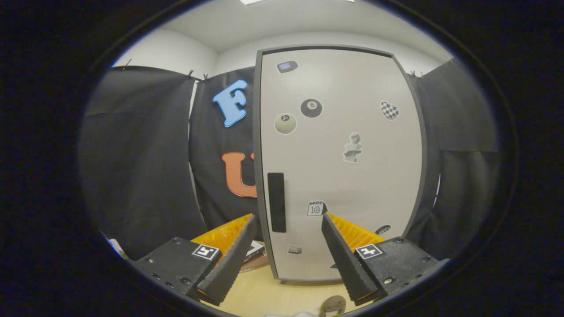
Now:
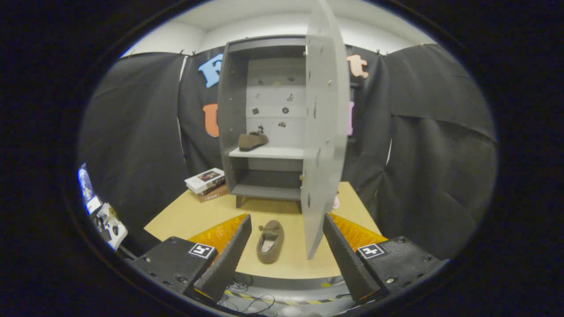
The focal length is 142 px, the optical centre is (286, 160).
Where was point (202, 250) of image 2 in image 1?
on the gripper
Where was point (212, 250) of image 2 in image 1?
on the gripper
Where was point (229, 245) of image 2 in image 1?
on the gripper
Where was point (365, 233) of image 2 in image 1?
on the gripper
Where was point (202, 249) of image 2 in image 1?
on the gripper
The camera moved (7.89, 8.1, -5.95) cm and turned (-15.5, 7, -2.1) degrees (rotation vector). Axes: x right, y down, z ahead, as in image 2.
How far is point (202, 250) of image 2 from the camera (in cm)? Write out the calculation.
Match in image 1: it moves with the camera, so can't triangulate
Depth ≈ 5.7 cm
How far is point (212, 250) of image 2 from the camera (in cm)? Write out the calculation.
Match in image 1: it moves with the camera, so can't triangulate
Depth ≈ 6.0 cm
